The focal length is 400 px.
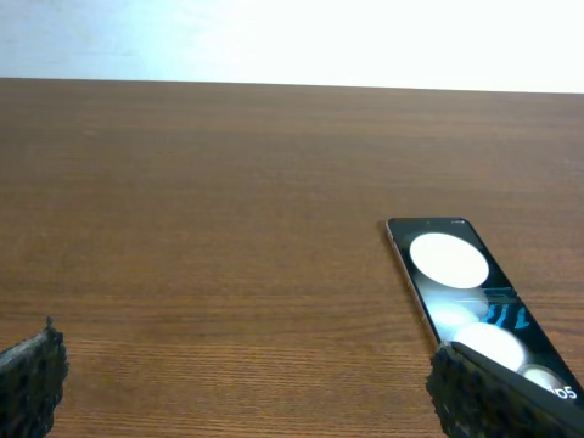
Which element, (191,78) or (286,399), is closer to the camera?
(286,399)

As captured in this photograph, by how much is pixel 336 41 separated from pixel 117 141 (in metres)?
0.32

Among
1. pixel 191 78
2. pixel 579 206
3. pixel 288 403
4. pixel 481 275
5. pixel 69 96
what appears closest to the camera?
pixel 288 403

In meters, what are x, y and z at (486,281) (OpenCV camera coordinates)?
(0.139, 0.045, 0.297)

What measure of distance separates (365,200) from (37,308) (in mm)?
277

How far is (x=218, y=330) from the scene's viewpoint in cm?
24.8

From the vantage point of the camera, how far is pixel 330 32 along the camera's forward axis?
0.54 metres

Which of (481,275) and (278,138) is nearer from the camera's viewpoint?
(481,275)

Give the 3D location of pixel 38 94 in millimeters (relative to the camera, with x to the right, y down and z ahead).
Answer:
(-344, -169, 503)

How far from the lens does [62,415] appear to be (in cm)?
19.8

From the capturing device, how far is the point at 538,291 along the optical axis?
0.30 meters

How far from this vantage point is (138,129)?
44.4 centimetres

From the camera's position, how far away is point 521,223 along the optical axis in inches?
14.20

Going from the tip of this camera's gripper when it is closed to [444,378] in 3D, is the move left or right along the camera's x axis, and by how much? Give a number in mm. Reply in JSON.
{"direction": "right", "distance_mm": 46}

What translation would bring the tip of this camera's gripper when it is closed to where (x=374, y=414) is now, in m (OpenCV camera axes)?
(0.054, 0.072, 0.122)

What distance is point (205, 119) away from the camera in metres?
0.47

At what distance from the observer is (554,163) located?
0.45 meters

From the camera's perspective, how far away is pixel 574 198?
39.8 centimetres

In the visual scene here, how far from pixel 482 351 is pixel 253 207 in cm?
20.1

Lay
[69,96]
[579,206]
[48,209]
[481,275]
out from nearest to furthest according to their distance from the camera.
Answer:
[481,275] < [48,209] < [579,206] < [69,96]

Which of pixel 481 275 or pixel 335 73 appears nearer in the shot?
pixel 481 275

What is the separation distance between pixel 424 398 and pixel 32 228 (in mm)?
312

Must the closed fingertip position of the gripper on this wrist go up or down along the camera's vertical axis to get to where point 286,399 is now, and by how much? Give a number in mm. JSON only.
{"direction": "down", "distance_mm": 66}

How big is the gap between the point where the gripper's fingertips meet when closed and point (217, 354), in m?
0.15

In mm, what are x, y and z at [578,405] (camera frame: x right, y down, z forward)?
(157, 103, 230)

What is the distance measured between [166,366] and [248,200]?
171 mm

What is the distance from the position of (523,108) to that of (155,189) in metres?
0.50
